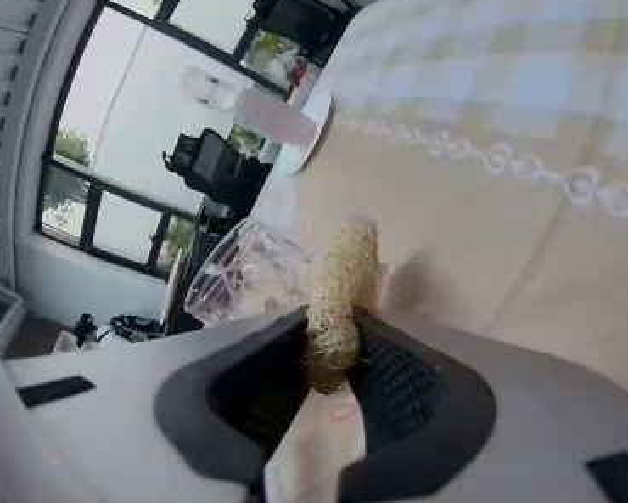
Estimate the camera's range to the straw-coloured loofah scrubber. Use cm. No need to be exact. Format: JSON
Answer: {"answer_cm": 12}
